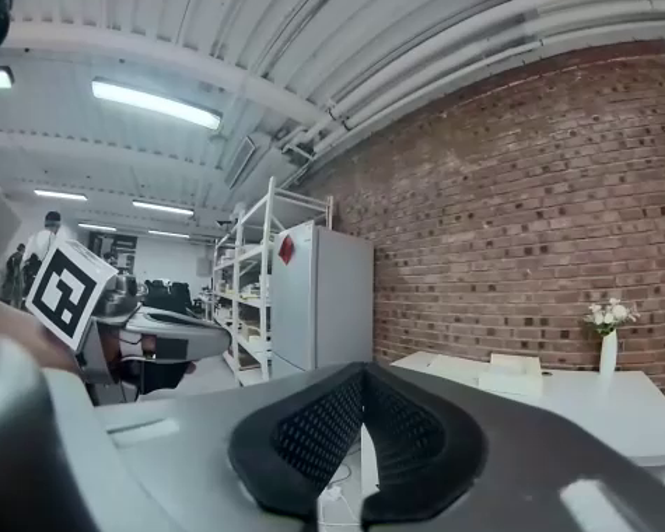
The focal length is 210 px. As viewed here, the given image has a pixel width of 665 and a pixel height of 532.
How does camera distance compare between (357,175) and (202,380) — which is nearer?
(357,175)

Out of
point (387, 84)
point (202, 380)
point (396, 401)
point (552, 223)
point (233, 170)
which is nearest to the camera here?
point (396, 401)

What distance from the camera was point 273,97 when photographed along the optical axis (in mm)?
1587

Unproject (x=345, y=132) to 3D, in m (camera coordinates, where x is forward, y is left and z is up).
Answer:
(1.647, -0.077, 1.151)

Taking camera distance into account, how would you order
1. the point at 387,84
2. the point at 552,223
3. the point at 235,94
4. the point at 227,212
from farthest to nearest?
the point at 227,212 > the point at 235,94 > the point at 387,84 > the point at 552,223

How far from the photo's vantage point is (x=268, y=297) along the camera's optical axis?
153.3cm

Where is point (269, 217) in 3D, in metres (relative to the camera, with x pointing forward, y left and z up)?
(1.569, 0.477, 0.358)

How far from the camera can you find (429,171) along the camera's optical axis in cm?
124.2

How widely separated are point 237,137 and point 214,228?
134.59 inches

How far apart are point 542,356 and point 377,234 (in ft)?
4.26

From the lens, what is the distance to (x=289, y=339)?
1.27 meters

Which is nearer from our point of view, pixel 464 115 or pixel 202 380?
pixel 464 115

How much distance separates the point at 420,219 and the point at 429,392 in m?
1.36

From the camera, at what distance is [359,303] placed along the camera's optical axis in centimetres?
137.2

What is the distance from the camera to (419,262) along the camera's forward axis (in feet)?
4.13

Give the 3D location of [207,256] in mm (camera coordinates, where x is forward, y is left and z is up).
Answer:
(5585, 3448, 242)

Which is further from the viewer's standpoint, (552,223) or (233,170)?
(233,170)

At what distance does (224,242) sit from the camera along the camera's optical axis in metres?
3.23

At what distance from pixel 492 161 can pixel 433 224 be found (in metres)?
0.52

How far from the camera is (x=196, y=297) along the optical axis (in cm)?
533.6

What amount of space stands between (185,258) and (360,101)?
18.678ft

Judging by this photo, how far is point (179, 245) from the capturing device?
5122mm

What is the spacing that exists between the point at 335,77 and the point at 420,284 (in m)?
1.86
